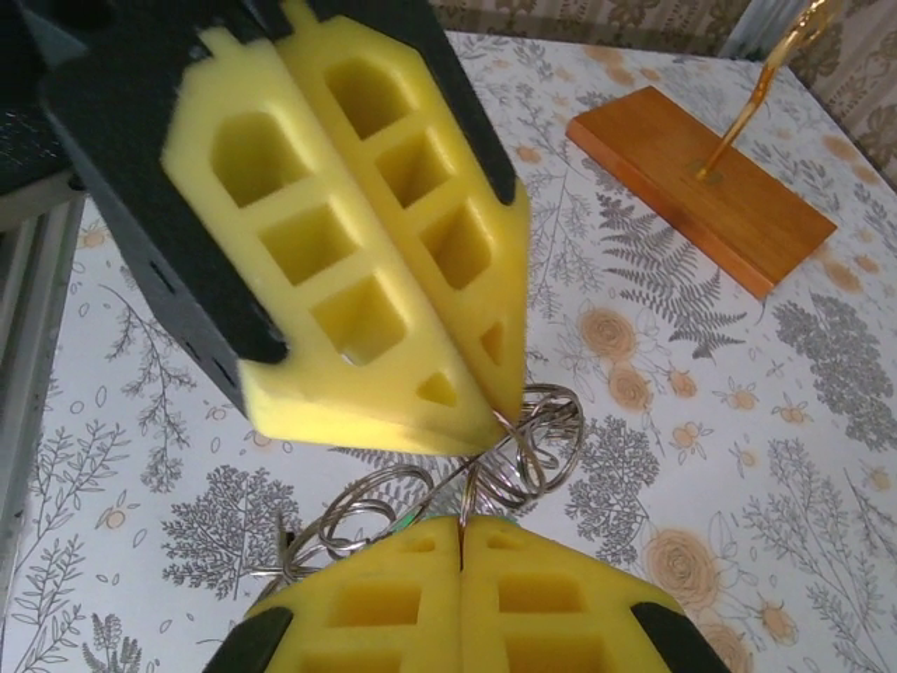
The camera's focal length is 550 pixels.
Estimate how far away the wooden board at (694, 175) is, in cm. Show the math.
Physical span ≈ 20.7 cm
Edge pixels: (610, 103), (797, 263)
Span in the image = sqrt((797 - 610)^2 + (263 - 103)^2) = 246 px
Depth = focal length * physical span / span in the image = 550 * 20.7 / 246 = 46.3 cm
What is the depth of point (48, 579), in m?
0.23
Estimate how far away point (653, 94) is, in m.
0.51
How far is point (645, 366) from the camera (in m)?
0.35
